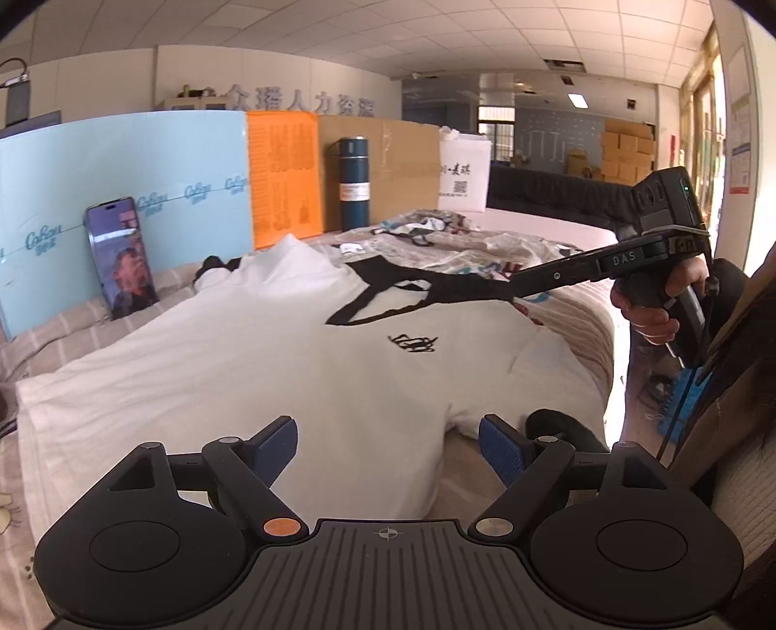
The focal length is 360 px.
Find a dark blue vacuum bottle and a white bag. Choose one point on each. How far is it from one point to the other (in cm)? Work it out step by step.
Dark blue vacuum bottle: at (354, 149), depth: about 68.1 cm
White bag: at (464, 154), depth: about 101.9 cm
Difference across the image: about 35.5 cm
Depth difference = 101.9 - 68.1 = 33.8 cm
Total distance = sqrt(difference across the image^2 + depth difference^2) = sqrt(35.5^2 + 33.8^2) = 49.0 cm
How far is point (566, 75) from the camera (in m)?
3.785
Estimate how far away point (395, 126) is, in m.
0.807
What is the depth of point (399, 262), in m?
0.531
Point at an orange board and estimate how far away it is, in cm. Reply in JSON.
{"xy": [284, 167], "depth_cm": 65.3}
